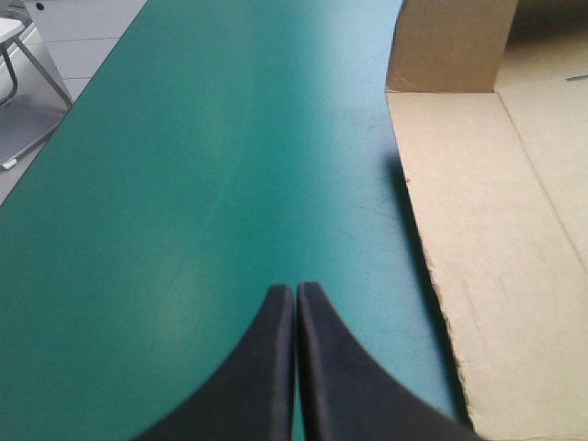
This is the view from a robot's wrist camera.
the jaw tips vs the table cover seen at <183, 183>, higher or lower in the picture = lower
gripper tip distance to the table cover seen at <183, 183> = 29.4 centimetres
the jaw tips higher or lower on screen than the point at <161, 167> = lower
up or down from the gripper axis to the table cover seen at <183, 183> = down
